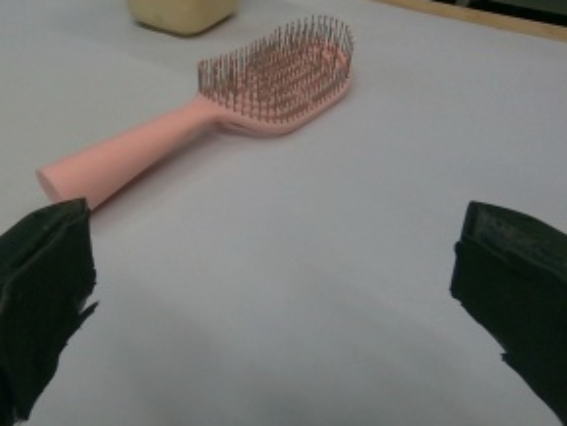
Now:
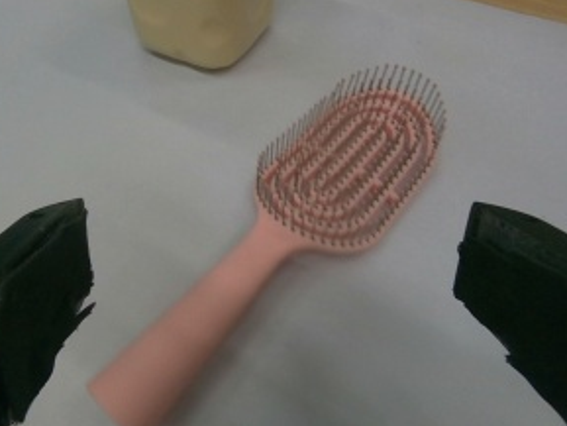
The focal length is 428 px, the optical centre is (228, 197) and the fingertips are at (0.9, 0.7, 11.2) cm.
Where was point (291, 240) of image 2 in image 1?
[217, 110]
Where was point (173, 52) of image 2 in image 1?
[154, 19]
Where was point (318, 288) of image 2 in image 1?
[237, 155]
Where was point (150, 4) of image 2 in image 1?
out of view
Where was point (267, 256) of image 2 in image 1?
[195, 119]
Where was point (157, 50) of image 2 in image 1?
[143, 20]
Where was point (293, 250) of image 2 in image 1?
[217, 116]
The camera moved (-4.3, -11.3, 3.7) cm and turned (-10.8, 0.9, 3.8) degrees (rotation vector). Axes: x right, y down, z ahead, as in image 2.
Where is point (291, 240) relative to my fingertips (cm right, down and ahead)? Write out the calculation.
In image 1: (217, 110)
Lens distortion: small
With the camera's turn undone = (217, 110) rotated by (10.8, -0.9, -3.8) degrees = (201, 23)
Shift in y = 23 - 240 = -217 px
Pixels from centre = 23 - 197 = -174 px
Depth = (focal length * move down - pixels from centre * move ahead) / shift = (428 * (-11.3) - (-174) * 3.7) / (-217) = (-4836.4 - (-643.8)) / (-217) = -4192.6 / (-217) = 19.3 cm
Right of the camera = (x - centre x) * depth / focal length = (291 - 228) * 19.3 / 428 = 2.8 cm
Down from the camera = (y - centre y) * depth / focal length = (240 - 197) * 19.3 / 428 = 1.9 cm
Offset = (right, down, depth) - fingertips = (2.8, 1.9, 19.3) - (0.9, 0.7, 11.2) = (1.9, 1.2, 8.1) cm
If I closed now, would that point be between the fingertips? no
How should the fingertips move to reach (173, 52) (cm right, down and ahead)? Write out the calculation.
In image 1: (154, 19)
Lens distortion: small
With the camera's turn undone = (154, 19) rotated by (10.8, -0.9, -3.8) degrees = (123, -79)
Shift in y = -79 - 52 = -131 px
Pixels from centre = -79 - 197 = -276 px
Depth = (focal length * move down - pixels from centre * move ahead) / shift = (428 * (-11.3) - (-276) * 3.7) / (-131) = (-4836.4 - (-1021.2)) / (-131) = -3815.2 / (-131) = 29.1 cm
Right of the camera = (x - centre x) * depth / focal length = (173 - 228) * 29.1 / 428 = -3.7 cm
Down from the camera = (y - centre y) * depth / focal length = (52 - 197) * 29.1 / 428 = -9.9 cm
Offset = (right, down, depth) - fingertips = (-3.7, -9.9, 29.1) - (0.9, 0.7, 11.2) = (-4.6, -10.6, 17.9) cm
If I closed now, would that point be between the fingertips? no
